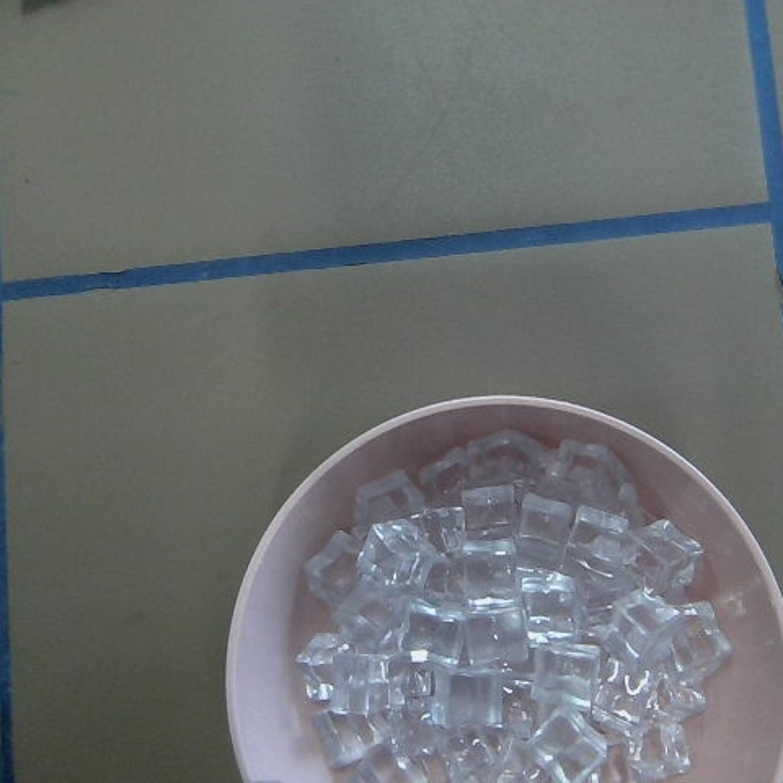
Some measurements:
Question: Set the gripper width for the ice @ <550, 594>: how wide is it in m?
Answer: About 0.023 m.

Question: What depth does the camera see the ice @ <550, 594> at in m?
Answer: Around 0.310 m.

